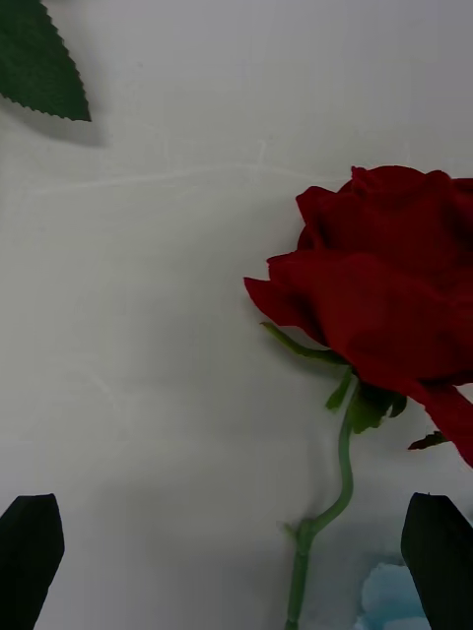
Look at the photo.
In this photo, does the spot at (199, 392) lie less than 80 millimeters from the point the shot was taken from? Answer: no
Tell me the distance between the camera and the spot at (326, 485). I need it in mm. Reply in plain English. Answer: It's 163 millimeters away.
Which sits further from the lens, the spot at (207, 429) or the spot at (272, 308)? Reply in plain English. Answer: The spot at (207, 429) is further away.
Depth-wise, which is further back, the spot at (198, 450) or the spot at (435, 581)? Reply in plain English. Answer: The more distant is the spot at (198, 450).
how far between the spot at (198, 450) and the spot at (435, 581)
I need it in mm. Reply in plain English. Answer: Roughly 93 millimeters in a straight line.
